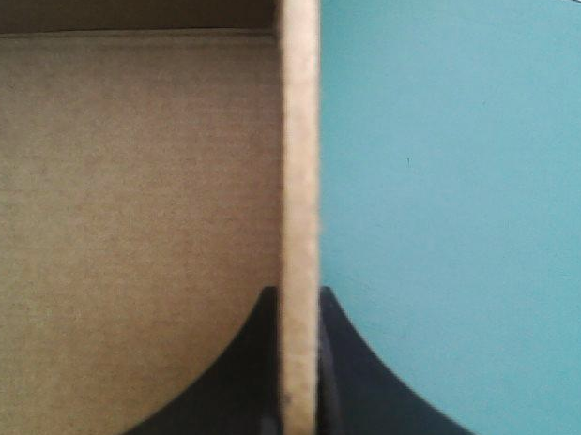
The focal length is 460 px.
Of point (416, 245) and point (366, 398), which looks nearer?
point (366, 398)

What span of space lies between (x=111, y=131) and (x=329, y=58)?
320 mm

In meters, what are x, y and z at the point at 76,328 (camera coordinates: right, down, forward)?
(-0.075, 0.039, 0.166)

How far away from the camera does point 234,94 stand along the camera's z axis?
160mm

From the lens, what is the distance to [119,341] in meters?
0.165

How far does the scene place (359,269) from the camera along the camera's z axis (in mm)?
372

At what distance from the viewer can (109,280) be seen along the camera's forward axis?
16.4cm

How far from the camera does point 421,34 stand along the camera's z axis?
1.449 feet

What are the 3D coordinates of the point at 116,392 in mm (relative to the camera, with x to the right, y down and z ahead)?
(-61, 61, 167)

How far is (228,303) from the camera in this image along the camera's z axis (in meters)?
0.166

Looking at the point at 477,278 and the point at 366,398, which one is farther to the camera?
the point at 477,278

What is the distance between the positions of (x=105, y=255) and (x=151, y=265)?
0.016 m

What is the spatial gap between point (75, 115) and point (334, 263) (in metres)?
0.251

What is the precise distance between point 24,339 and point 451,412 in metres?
0.287

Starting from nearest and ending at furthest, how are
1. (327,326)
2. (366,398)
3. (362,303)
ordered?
(366,398), (327,326), (362,303)

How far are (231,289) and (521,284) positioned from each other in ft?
0.930

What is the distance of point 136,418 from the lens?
0.549ft

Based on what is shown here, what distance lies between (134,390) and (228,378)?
0.104 m

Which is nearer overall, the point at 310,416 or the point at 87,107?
the point at 310,416

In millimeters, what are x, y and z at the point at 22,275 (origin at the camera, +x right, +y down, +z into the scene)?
(-94, 20, 166)

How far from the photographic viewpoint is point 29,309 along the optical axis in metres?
0.167

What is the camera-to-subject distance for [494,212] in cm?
38.3

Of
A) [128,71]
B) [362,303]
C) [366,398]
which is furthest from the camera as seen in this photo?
[362,303]
